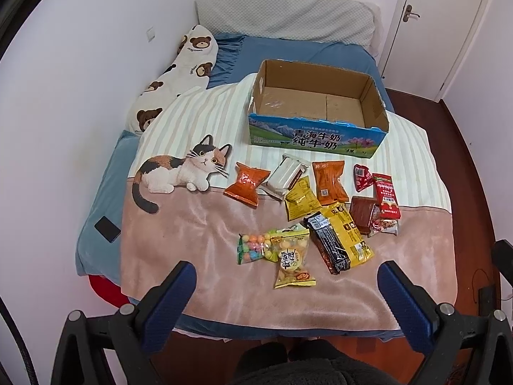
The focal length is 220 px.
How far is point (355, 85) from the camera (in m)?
0.604
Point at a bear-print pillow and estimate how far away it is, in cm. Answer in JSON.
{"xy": [177, 76], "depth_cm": 110.4}
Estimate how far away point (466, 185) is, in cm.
141.3
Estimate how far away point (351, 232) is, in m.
0.496
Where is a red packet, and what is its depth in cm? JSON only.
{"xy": [386, 196], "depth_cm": 52.2}
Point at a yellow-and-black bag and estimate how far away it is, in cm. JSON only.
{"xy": [343, 237], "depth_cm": 48.8}
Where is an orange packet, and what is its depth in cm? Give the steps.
Pixel: (247, 184)
Edges: (239, 201), (252, 167)
Span in the image = sqrt((252 - 239)^2 + (201 - 167)^2) = 36 px
Physical span: about 8.4 cm
Depth = focal length * physical span / span in the image = 220 * 8.4 / 36 = 51.3 cm
